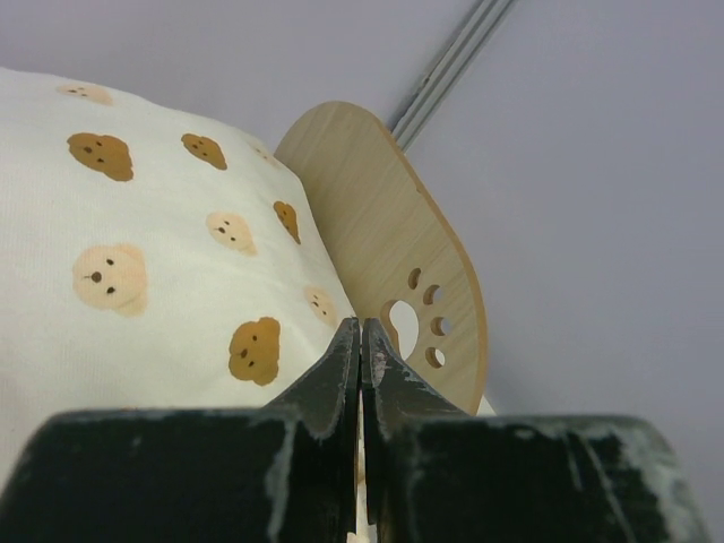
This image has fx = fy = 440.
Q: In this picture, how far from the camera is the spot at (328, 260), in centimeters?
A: 39.5cm
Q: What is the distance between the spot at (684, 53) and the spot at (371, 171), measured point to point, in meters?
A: 0.423m
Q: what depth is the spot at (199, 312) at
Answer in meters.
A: 0.226m
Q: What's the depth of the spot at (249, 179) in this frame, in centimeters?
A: 33.6cm
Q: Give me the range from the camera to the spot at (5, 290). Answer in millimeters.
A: 185mm
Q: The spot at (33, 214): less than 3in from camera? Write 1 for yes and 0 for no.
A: 0
